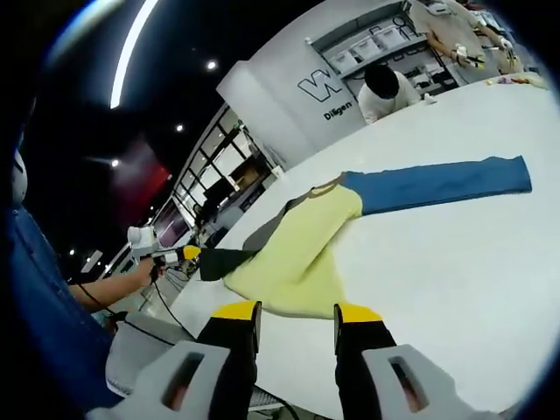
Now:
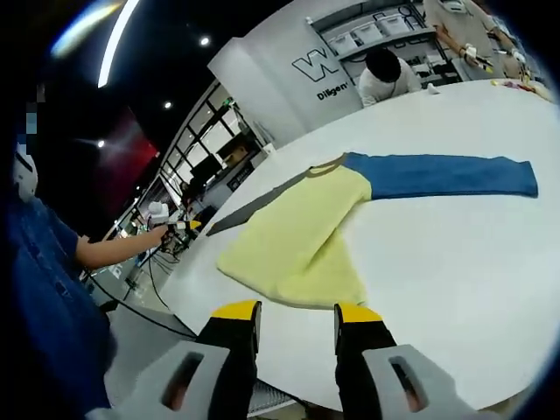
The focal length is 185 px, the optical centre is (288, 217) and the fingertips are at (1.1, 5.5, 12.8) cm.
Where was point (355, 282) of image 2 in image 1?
[341, 294]
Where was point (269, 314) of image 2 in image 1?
[265, 322]
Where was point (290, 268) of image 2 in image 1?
[285, 281]
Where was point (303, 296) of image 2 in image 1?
[295, 306]
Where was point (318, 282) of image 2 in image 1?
[308, 293]
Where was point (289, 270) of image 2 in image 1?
[283, 283]
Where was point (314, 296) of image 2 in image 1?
[305, 306]
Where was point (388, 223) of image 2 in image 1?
[376, 237]
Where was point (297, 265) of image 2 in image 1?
[290, 278]
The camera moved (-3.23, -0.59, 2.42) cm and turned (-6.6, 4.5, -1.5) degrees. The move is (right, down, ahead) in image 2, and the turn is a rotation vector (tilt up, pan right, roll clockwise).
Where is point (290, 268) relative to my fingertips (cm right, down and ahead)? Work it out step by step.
Same point in image 1: (285, 281)
Lens distortion: small
With the camera's turn undone = (285, 281) rotated by (6.6, -4.5, 1.5) degrees = (269, 258)
Shift in x = 269 - 290 = -21 px
Pixels from centre = 269 - 288 = -19 px
Depth = (focal length * move right - pixels from centre * move ahead) / shift = (185 * (-3.23) - (-19) * 2.42) / (-21) = (-597.55 - (-45.98)) / (-21) = -551.57 / (-21) = 26.3 cm
Right of the camera = (x - centre x) * depth / focal length = (290 - 288) * 26.3 / 185 = 0.3 cm
Down from the camera = (y - centre y) * depth / focal length = (268 - 217) * 26.3 / 185 = 7.3 cm
Offset = (right, down, depth) - fingertips = (0.3, 7.3, 26.3) - (1.1, 5.5, 12.8) = (-0.8, 1.8, 13.5) cm
Is that point where the fingertips would close? no
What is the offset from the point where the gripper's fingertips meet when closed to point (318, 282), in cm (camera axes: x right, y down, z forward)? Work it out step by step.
Same point in image 1: (308, 293)
Lens distortion: small
With the camera's turn undone = (308, 293) rotated by (6.6, -4.5, 1.5) degrees = (291, 269)
Shift in x = 291 - 318 = -27 px
Pixels from centre = 291 - 288 = 3 px
Depth = (focal length * move right - pixels from centre * move ahead) / shift = (185 * (-3.23) - 3 * 2.42) / (-27) = (-597.55 - 7.26) / (-27) = -604.81 / (-27) = 22.4 cm
Right of the camera: about 3.7 cm
Down from the camera: about 8.2 cm
Offset = (right, down, depth) - fingertips = (3.7, 8.2, 22.4) - (1.1, 5.5, 12.8) = (2.6, 2.7, 9.6) cm
Is that point where the fingertips would close? no
